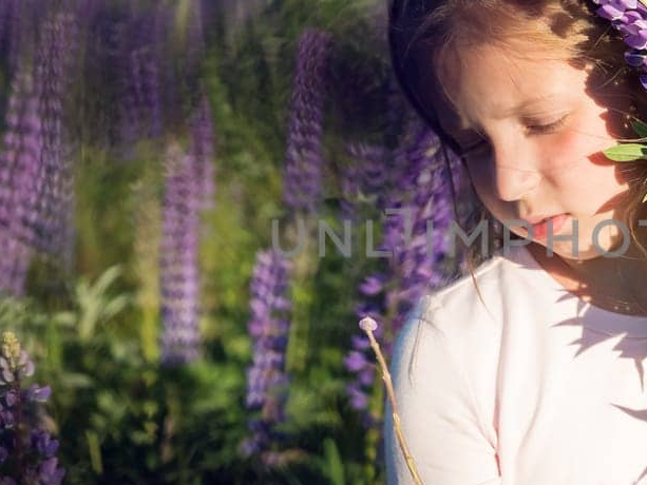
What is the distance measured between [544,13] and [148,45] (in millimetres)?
979

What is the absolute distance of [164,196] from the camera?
2.67 metres

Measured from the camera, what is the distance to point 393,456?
1838 millimetres

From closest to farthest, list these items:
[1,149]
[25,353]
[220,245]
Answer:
[25,353] < [1,149] < [220,245]

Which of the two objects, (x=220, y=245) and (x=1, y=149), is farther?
(x=220, y=245)

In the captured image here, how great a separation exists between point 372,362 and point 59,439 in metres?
0.51

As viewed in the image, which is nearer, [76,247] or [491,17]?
[491,17]

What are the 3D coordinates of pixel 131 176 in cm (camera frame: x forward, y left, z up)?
(261, 33, 11)

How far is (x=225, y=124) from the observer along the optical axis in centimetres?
264

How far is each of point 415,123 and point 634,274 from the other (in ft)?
2.27

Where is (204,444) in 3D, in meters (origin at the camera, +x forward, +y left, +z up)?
(2.55, 0.20, -0.34)

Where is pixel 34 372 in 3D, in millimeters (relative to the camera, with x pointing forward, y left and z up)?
(2318, 437, -199)

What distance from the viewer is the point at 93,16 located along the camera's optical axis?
2.42 meters

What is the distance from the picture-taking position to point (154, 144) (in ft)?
8.50

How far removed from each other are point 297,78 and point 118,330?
25.9 inches

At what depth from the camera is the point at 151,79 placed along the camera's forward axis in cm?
252

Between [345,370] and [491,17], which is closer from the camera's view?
[491,17]

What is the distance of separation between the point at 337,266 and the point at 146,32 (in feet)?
1.83

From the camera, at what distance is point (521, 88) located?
1688 millimetres

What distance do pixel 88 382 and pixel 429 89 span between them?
916 mm

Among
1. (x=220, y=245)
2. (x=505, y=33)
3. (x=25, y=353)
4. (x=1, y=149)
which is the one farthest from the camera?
(x=220, y=245)

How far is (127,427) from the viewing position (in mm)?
2491

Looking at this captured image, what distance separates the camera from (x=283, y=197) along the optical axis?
2661mm
